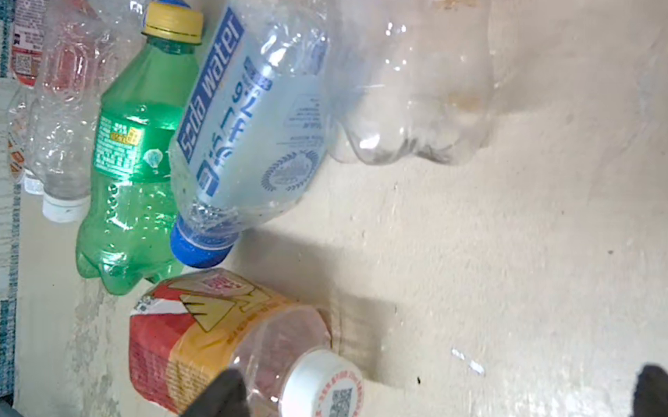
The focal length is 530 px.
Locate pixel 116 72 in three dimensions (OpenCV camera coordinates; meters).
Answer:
(-0.152, -0.096, 0.408)

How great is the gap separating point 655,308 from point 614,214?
0.094 ft

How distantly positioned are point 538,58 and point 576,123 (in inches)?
1.06

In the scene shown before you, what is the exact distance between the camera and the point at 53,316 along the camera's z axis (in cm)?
59.8

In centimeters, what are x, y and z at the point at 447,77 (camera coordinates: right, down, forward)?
(3.9, -4.2, 17.2)

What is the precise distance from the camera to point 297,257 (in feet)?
0.968

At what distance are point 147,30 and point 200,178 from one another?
0.112m

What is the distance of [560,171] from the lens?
0.175 metres

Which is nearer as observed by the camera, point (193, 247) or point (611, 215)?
point (611, 215)

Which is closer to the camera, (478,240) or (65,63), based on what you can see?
(478,240)

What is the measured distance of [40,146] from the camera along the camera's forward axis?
1.398 feet

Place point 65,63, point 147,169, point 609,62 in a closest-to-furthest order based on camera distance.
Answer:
1. point 609,62
2. point 147,169
3. point 65,63

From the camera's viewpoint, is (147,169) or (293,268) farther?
(147,169)

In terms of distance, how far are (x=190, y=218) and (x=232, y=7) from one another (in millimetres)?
97

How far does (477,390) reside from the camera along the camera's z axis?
0.694 ft

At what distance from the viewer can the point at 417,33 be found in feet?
0.538

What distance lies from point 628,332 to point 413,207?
0.097 meters

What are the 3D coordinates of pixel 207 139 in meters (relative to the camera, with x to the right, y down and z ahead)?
(-0.053, -0.031, 0.246)

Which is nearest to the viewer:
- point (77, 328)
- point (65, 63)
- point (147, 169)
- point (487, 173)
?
point (487, 173)

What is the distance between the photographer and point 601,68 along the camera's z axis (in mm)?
160

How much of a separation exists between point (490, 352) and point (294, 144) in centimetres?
11.8

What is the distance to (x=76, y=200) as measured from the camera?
1.517ft

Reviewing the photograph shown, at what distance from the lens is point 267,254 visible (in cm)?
31.7
